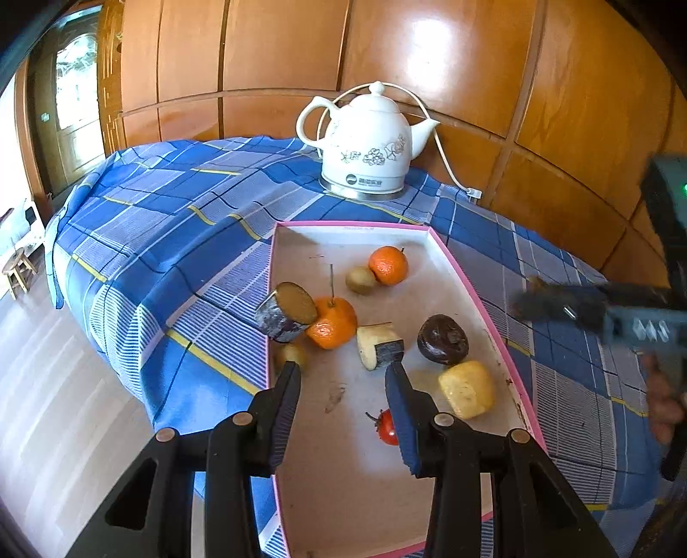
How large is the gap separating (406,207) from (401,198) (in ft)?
0.11

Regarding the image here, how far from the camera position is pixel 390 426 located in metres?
0.15

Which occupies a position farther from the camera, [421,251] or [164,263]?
[421,251]

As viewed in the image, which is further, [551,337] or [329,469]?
[551,337]

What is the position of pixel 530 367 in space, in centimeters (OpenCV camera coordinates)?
(19.9, 7.1, 21.9)

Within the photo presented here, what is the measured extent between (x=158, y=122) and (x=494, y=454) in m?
1.22

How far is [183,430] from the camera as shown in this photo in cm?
15.9

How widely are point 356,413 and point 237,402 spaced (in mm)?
86

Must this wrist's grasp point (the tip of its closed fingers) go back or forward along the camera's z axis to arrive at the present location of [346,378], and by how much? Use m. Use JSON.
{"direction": "forward", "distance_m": 0.061}

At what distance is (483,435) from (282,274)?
8.82 inches

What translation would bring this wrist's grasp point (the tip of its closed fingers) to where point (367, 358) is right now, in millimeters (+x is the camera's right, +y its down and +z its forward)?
(19, 8, 56)

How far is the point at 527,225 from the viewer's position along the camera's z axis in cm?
48.2

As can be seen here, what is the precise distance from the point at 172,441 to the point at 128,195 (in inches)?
22.26

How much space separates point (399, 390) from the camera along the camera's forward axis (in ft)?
0.31

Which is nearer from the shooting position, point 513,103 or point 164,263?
point 164,263

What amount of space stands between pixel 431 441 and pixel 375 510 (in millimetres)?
106

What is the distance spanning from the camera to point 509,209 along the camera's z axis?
0.48 metres

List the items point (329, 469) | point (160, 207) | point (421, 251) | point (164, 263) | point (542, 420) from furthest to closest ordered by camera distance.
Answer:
point (160, 207)
point (421, 251)
point (164, 263)
point (542, 420)
point (329, 469)

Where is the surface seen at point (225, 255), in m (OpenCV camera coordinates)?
(-0.127, -0.048, 0.267)

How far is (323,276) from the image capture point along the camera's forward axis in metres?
0.26

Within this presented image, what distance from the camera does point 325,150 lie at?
15.06 inches

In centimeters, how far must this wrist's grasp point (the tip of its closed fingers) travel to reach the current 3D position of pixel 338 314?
6.4

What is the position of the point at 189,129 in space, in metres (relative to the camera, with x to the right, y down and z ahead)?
(-0.519, -0.583, 0.654)

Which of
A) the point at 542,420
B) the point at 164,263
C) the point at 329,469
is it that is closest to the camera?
the point at 329,469

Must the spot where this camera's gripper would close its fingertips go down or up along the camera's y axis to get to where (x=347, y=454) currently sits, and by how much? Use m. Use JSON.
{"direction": "down", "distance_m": 0.067}

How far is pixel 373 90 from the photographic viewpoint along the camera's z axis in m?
0.32

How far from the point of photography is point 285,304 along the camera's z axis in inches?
6.59
